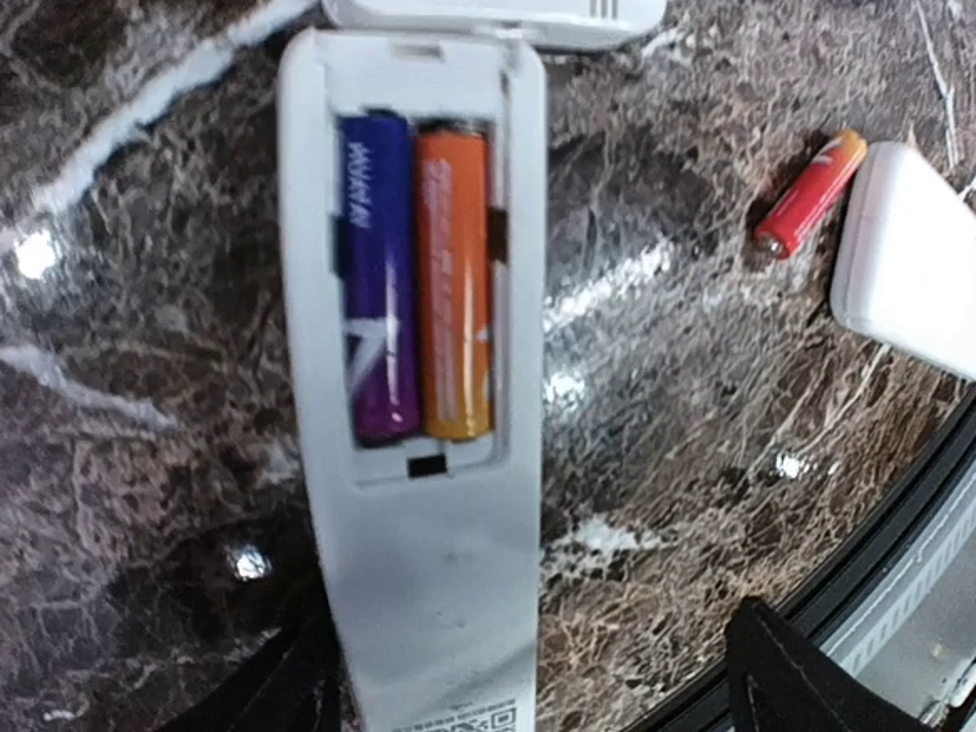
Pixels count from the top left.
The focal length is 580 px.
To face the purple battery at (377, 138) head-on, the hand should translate 1 inch left and 3 inches up.
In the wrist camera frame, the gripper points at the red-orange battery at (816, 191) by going up.
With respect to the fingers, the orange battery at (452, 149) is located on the left.
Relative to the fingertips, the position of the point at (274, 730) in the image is lower.
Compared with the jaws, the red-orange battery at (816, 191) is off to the right.
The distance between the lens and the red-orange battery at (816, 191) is 5 inches.
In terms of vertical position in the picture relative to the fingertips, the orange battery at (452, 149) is further up.
